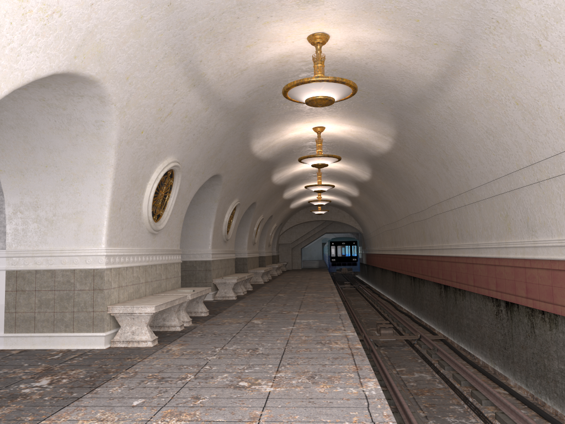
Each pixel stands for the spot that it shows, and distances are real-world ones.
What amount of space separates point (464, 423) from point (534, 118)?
13.0ft

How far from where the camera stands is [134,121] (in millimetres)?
5959

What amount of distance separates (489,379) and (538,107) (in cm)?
469

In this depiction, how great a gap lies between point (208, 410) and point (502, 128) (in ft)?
17.3

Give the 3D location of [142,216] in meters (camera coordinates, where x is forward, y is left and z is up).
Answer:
(7.25, 2.08, -0.06)

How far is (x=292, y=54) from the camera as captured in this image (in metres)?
7.06

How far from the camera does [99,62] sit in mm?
4660

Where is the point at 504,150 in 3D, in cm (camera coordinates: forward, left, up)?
(684, -311, 85)

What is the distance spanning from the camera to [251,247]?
19.2m

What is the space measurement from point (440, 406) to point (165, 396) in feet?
15.6

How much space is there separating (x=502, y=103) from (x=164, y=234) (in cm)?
555

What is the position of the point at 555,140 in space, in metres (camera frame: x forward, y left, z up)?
(5.51, -3.08, 0.80)

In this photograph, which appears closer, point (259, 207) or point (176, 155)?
point (176, 155)

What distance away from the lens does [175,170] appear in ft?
26.0

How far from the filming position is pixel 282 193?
1986cm

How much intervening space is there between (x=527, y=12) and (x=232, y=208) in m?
9.64

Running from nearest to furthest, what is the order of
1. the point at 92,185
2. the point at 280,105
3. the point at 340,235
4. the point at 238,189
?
1. the point at 92,185
2. the point at 280,105
3. the point at 238,189
4. the point at 340,235

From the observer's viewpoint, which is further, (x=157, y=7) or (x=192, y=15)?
(x=192, y=15)

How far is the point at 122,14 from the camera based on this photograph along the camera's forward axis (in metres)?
4.43

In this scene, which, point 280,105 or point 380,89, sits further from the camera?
point 280,105

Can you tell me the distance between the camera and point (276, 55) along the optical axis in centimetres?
699

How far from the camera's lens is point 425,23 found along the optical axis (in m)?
5.70

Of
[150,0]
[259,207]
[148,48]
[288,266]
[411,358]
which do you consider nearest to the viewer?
[150,0]
